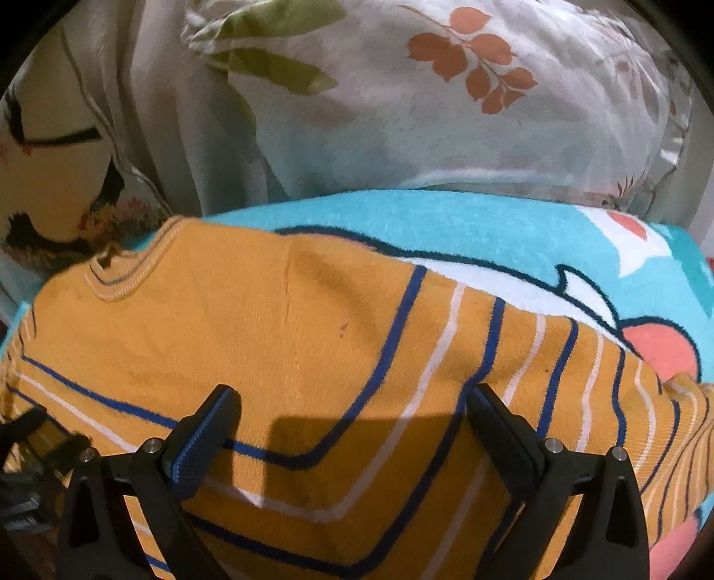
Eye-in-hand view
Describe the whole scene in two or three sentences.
A mustard-yellow garment with navy and pale stripes is spread out in front of a black two-fingered gripper. Behind it is a bright turquoise fabric with a colourful cartoon-like print. At the back there is pale fabric printed with green and reddish-brown leaves.
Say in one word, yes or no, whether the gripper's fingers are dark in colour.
Yes
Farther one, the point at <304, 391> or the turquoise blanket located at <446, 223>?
The turquoise blanket located at <446, 223>
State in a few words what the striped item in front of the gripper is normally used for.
Wearing as clothing.
